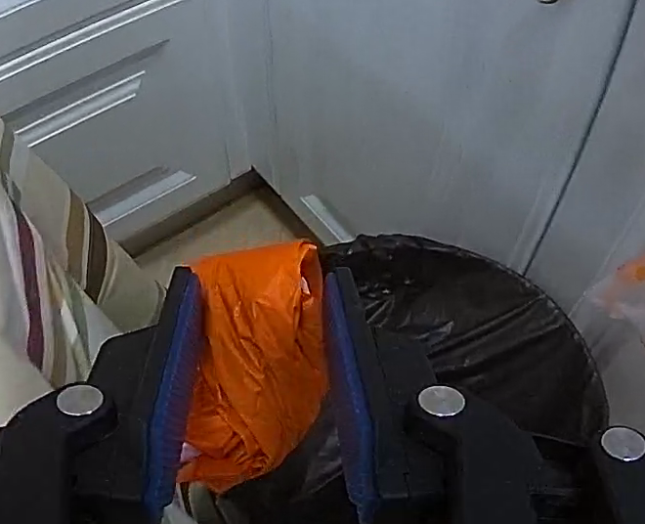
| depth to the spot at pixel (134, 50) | 55.8 cm |
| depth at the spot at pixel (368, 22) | 43.7 cm |
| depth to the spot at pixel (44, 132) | 56.0 cm |
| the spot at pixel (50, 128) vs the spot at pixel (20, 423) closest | the spot at pixel (20, 423) |
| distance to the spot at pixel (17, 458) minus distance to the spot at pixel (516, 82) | -28.3 cm |
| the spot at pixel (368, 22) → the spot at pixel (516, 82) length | 14.2 cm |
